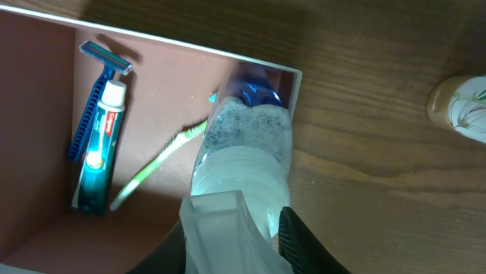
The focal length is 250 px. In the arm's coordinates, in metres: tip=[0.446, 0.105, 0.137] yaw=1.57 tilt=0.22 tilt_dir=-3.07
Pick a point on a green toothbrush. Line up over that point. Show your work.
Green toothbrush: pixel (186, 135)
Going straight down, the gripper lands at: (244, 140)
Error right in the picture ≈ -0.054 m
Error up in the picture ≈ 0.005 m
Picture right, in the arm's axes = (cos(yaw), sin(yaw)) = (cos(1.57), sin(1.57)) = (0.001, 1.000)
Picture up, in the arm's axes = (-sin(yaw), cos(yaw)) = (-1.000, 0.001)
Move = error right * picture right + error up * picture up = -0.054 * (0.001, 1.000) + 0.005 * (-1.000, 0.001) = (-0.005, -0.054) m
New position = tip + move = (0.446, 0.105) + (-0.005, -0.054) = (0.441, 0.051) m
Length of the move = sqrt((-0.005)^2 + (-0.054)^2) = 0.054 m
Lined up already (within 0.02 m)? 0.054 >= 0.02, so no
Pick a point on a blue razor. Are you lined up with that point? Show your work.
Blue razor: pixel (115, 63)
Going straight down, the gripper lands at: (244, 140)
Error right in the picture ≈ -0.107 m
Error up in the picture ≈ 0.069 m
Picture right, in the arm's axes = (cos(yaw), sin(yaw)) = (cos(1.57), sin(1.57)) = (0.001, 1.000)
Picture up, in the arm's axes = (-sin(yaw), cos(yaw)) = (-1.000, 0.001)
Move = error right * picture right + error up * picture up = -0.107 * (0.001, 1.000) + 0.069 * (-1.000, 0.001) = (-0.069, -0.107) m
New position = tip + move = (0.446, 0.105) + (-0.069, -0.107) = (0.377, -0.002) m
Length of the move = sqrt((-0.069)^2 + (-0.107)^2) = 0.127 m
Lined up (within 0.02 m)? 0.127 >= 0.02, so no
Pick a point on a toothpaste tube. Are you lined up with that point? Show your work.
Toothpaste tube: pixel (92, 189)
Going straight down, the gripper lands at: (244, 140)
Error right in the picture ≈ -0.149 m
Error up in the picture ≈ -0.050 m
Picture right, in the arm's axes = (cos(yaw), sin(yaw)) = (cos(1.57), sin(1.57)) = (0.001, 1.000)
Picture up, in the arm's axes = (-sin(yaw), cos(yaw)) = (-1.000, 0.001)
Move = error right * picture right + error up * picture up = -0.149 * (0.001, 1.000) + (-0.050) * (-1.000, 0.001) = (0.050, -0.149) m
New position = tip + move = (0.446, 0.105) + (0.050, -0.149) = (0.496, -0.044) m
Length of the move = sqrt(0.050^2 + (-0.149)^2) = 0.157 m
Lined up (within 0.02 m)? 0.157 >= 0.02, so no
